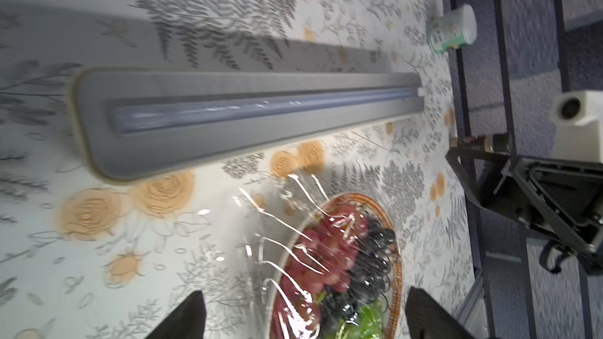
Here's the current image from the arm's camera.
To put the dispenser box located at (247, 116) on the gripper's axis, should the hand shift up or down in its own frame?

up

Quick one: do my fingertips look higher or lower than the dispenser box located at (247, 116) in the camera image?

lower

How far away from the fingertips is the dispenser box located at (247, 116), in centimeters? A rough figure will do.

about 10cm

